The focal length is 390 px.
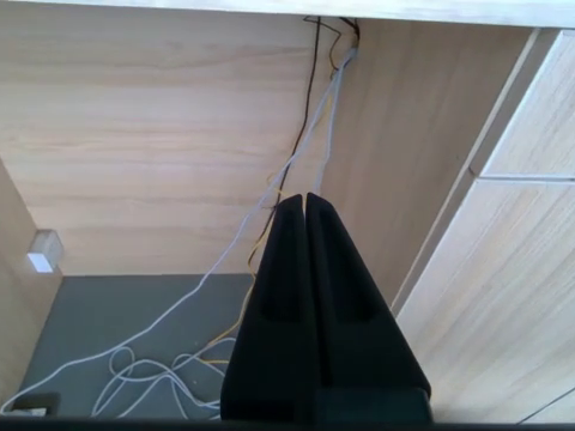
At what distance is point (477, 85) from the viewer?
13.88 inches

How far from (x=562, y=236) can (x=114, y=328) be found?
3.308ft

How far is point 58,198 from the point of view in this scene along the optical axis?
94.9cm

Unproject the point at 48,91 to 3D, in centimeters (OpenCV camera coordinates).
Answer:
(-46.1, -23.8, 76.8)

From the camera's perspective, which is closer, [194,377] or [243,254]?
[194,377]

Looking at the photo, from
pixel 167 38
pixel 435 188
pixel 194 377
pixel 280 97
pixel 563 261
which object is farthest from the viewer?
pixel 194 377

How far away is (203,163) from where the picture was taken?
90.8 cm

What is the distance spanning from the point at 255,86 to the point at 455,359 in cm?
59.0

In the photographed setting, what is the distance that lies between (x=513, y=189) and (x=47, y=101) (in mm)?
811

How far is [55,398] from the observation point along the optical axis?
3.060ft

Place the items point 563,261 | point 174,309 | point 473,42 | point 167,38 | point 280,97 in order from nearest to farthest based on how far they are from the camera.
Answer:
1. point 473,42
2. point 563,261
3. point 167,38
4. point 280,97
5. point 174,309

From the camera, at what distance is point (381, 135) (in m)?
0.576

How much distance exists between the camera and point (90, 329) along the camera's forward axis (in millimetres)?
1043

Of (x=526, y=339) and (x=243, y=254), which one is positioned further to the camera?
(x=243, y=254)

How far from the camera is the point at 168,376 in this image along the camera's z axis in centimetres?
98.2

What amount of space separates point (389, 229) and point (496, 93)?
0.791 ft

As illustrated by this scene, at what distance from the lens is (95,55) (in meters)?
0.728

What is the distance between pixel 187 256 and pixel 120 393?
0.377 meters

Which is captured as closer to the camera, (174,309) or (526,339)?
(526,339)

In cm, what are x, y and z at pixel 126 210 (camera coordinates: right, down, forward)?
(-40.2, -1.1, 99.1)

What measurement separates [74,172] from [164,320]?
0.445 metres

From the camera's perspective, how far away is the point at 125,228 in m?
1.035

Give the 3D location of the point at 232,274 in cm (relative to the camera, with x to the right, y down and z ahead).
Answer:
(-16.3, 17.8, 118.2)
